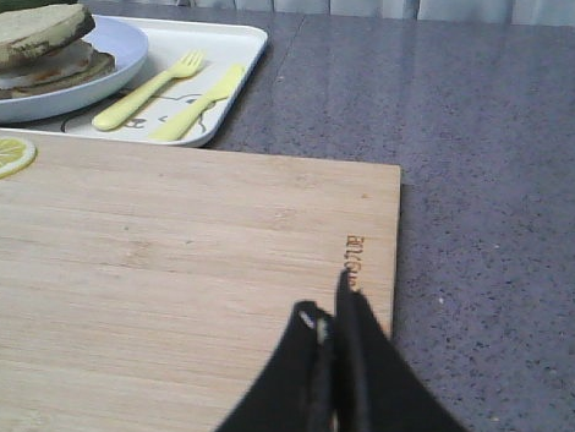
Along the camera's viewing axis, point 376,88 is 561 millimeters out.
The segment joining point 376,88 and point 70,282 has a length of 342 millimeters.
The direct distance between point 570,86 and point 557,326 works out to 332 millimeters.
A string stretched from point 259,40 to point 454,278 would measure 389 millimeters.
